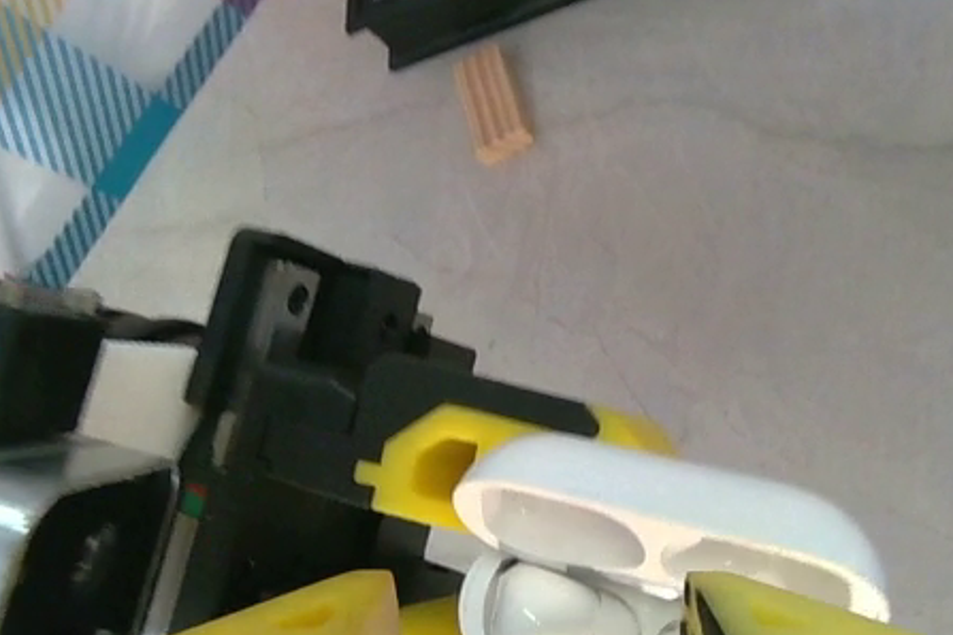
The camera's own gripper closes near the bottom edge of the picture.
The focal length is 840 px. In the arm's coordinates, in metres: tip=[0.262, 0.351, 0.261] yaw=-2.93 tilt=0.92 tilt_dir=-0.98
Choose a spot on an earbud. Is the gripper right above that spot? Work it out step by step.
Earbud: pixel (546, 606)
Where the gripper would land: (640, 617)
Offset right in the picture: about -0.012 m
Offset up in the picture: about 0.002 m
Picture right, in the arm's axes = (cos(yaw), sin(yaw)) = (cos(-2.93), sin(-2.93)) = (-0.978, -0.210)
Picture up, in the arm's axes = (-sin(yaw), cos(yaw)) = (0.210, -0.978)
Move = offset right * picture right + offset up * picture up = -0.012 * (-0.978, -0.210) + 0.002 * (0.210, -0.978) = (0.012, 0.001) m
New position = tip + move = (0.262, 0.351) + (0.012, 0.001) = (0.274, 0.352) m
Length of the move = sqrt(0.012^2 + 0.001^2) = 0.012 m
Lined up (within 0.02 m)? 0.012 < 0.02, so yes
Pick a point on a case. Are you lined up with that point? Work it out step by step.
Case: pixel (706, 508)
Where the gripper would land: (640, 617)
Offset right in the picture: about 0.015 m
Offset up in the picture: about 0.013 m
Picture right, in the arm's axes = (cos(yaw), sin(yaw)) = (cos(-2.93), sin(-2.93)) = (-0.978, -0.210)
Picture up, in the arm's axes = (-sin(yaw), cos(yaw)) = (0.210, -0.978)
Move = offset right * picture right + offset up * picture up = 0.015 * (-0.978, -0.210) + 0.013 * (0.210, -0.978) = (-0.012, -0.016) m
New position = tip + move = (0.262, 0.351) + (-0.012, -0.016) = (0.250, 0.335) m
Length of the move = sqrt((-0.012)^2 + (-0.016)^2) = 0.02000 m
Lined up (within 0.02 m)? 0.02000 >= 0.02, so no
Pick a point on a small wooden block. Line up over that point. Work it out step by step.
Small wooden block: pixel (493, 105)
Where the gripper would land: (640, 617)
Offset right in the picture: about -0.133 m
Offset up in the picture: about 0.249 m
Picture right, in the arm's axes = (cos(yaw), sin(yaw)) = (cos(-2.93), sin(-2.93)) = (-0.978, -0.210)
Picture up, in the arm's axes = (-sin(yaw), cos(yaw)) = (0.210, -0.978)
Move = offset right * picture right + offset up * picture up = -0.133 * (-0.978, -0.210) + 0.249 * (0.210, -0.978) = (0.182, -0.216) m
New position = tip + move = (0.262, 0.351) + (0.182, -0.216) = (0.444, 0.135) m
Length of the move = sqrt(0.182^2 + (-0.216)^2) = 0.282 m
Already lined up (within 0.02 m)? 0.282 >= 0.02, so no
